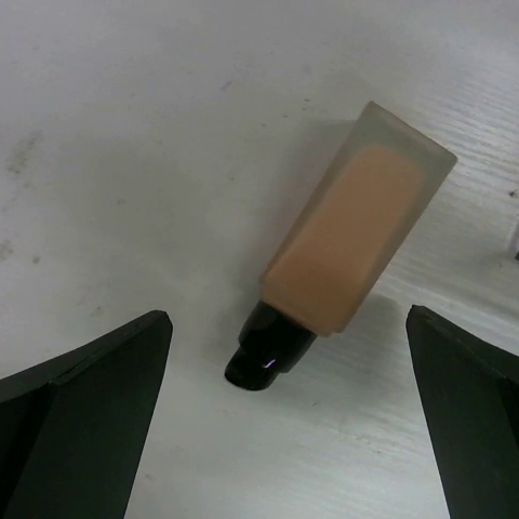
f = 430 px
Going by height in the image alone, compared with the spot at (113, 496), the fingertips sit higher.
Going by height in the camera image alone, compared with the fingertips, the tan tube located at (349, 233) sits higher.
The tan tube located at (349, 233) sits 4.0 centimeters from the gripper's fingertips.
